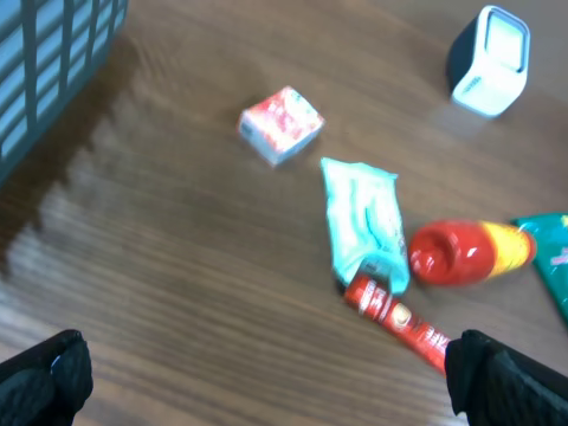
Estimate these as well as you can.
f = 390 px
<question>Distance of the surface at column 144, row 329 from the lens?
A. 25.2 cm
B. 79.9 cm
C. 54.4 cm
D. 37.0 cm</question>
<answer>A</answer>
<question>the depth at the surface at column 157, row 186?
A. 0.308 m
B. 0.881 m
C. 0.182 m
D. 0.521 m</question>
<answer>A</answer>
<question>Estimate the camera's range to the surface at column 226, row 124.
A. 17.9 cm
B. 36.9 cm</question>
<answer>B</answer>
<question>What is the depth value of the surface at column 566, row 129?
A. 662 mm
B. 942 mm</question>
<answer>A</answer>
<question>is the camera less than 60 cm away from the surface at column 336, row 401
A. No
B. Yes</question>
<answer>B</answer>
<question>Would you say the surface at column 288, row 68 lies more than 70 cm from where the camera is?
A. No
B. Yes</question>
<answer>A</answer>
